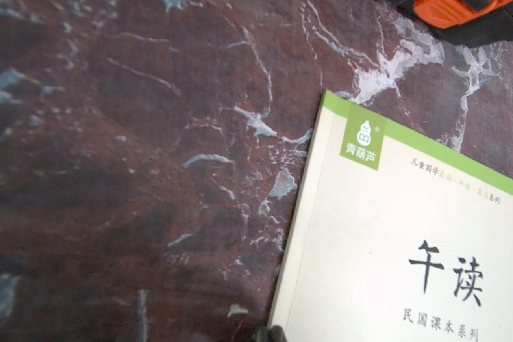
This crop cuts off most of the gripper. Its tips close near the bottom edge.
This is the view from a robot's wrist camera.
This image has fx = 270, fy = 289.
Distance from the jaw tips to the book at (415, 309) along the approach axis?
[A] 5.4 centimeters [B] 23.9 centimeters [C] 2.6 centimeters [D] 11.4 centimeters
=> C
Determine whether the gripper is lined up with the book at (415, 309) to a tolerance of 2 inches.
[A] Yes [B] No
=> B
